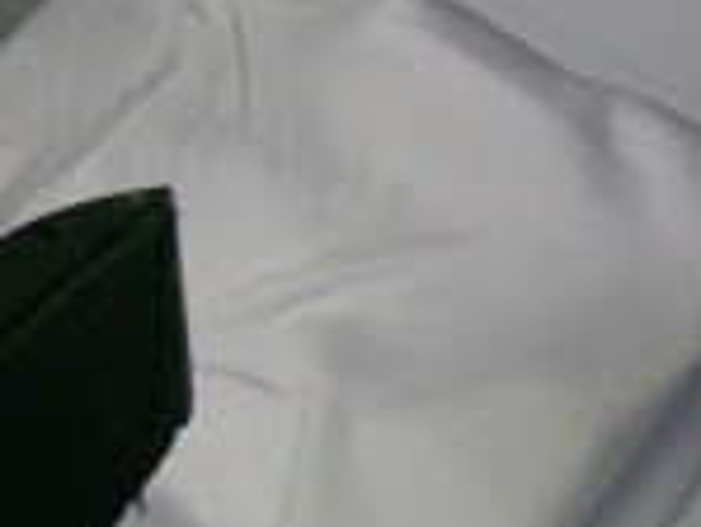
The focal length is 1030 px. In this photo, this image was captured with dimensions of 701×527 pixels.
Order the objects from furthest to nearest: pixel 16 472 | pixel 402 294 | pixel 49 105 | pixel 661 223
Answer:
pixel 49 105
pixel 402 294
pixel 661 223
pixel 16 472

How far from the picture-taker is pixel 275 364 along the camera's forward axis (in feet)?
0.682

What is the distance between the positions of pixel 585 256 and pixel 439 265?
30 mm

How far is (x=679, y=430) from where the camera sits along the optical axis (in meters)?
0.156

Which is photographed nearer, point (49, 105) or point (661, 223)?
point (661, 223)

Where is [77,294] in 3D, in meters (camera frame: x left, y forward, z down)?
(0.018, 0.078, 0.002)

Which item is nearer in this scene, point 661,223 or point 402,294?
point 661,223

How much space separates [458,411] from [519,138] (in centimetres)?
5.5

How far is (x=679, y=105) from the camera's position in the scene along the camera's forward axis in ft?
0.599

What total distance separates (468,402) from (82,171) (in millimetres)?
136

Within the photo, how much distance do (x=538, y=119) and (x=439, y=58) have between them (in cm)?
3.3

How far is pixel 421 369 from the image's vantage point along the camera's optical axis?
188mm

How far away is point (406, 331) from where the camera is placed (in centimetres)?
19.4

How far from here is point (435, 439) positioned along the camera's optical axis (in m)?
0.181

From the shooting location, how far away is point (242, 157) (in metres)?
0.242

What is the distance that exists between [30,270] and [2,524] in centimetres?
1.8

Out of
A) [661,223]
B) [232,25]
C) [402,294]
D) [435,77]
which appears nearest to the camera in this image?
[661,223]

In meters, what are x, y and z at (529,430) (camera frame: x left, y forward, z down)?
(-0.030, 0.171, 0.028)

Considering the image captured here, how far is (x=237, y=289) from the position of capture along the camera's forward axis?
0.223 metres

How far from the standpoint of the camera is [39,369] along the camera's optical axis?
74 mm

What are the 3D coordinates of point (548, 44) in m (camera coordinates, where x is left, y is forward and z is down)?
(-0.041, 0.208, -0.046)

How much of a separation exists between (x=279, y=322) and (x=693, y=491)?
92 mm

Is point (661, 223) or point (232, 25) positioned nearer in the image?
point (661, 223)
